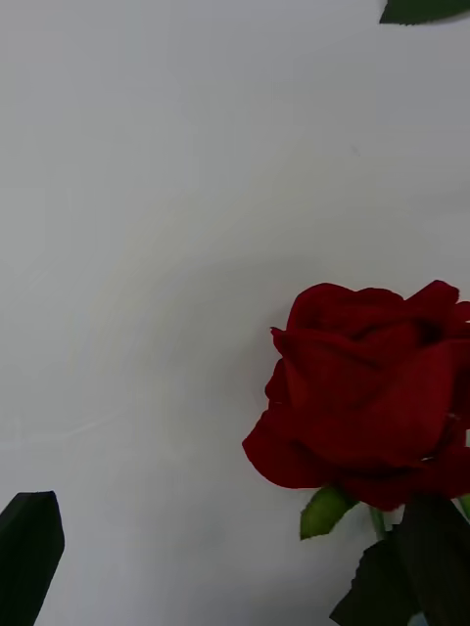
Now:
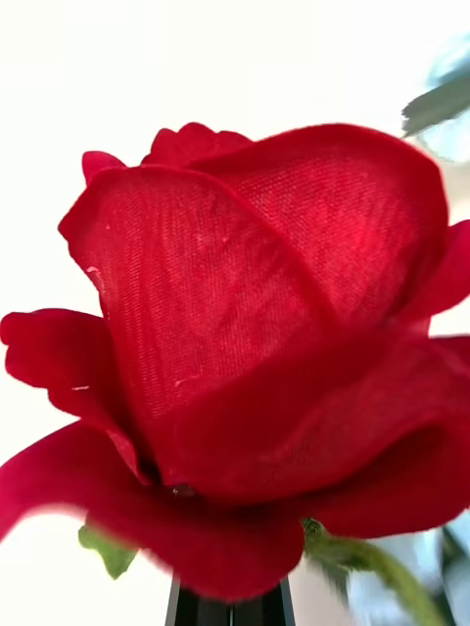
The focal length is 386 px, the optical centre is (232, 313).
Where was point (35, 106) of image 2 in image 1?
[229, 124]
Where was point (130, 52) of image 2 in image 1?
[333, 85]
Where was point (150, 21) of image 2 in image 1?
[359, 56]
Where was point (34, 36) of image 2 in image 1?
[241, 57]
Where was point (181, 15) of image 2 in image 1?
[392, 54]
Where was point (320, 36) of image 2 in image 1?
out of view
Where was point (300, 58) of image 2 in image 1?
out of view
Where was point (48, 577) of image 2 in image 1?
[153, 619]
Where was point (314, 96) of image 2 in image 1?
out of view
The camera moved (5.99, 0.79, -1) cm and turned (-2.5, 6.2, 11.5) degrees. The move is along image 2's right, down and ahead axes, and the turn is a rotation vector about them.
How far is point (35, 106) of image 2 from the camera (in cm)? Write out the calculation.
Same point in image 1: (229, 124)
Lens distortion: small
Corrected for the turn = (229, 124) rotated by (2.5, -6.2, -11.5) degrees = (146, 109)
Disparity in x = 146 − 35 = 111 px
Pixels from centre = 146 − 232 = -86 px
Depth = (focal length × move right − pixels from centre × move ahead) / disparity = (386 × 5.99 − (-86) × (-1)) / 111 = (2312.14 − 86) / 111 = 2226.14 / 111 = 20.1 cm
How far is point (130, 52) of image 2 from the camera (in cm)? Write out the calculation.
Same point in image 1: (333, 85)
Lens distortion: too large to triangulate
Estimated depth ≈ 20.3 cm
